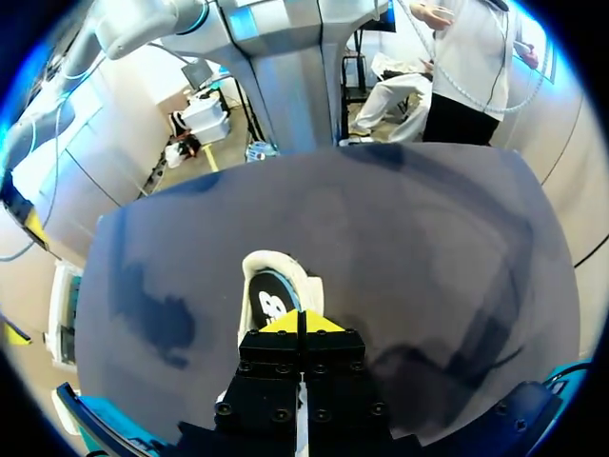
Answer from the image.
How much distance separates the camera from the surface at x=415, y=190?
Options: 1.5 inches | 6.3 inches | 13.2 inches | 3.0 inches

13.2 inches

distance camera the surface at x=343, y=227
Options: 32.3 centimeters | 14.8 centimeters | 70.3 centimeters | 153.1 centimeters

32.3 centimeters

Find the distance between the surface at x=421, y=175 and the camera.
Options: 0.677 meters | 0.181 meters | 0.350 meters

0.350 meters

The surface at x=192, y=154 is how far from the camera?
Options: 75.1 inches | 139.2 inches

75.1 inches

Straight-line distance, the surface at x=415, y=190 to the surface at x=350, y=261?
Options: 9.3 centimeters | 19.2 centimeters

19.2 centimeters

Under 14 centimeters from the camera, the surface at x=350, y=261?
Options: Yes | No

No

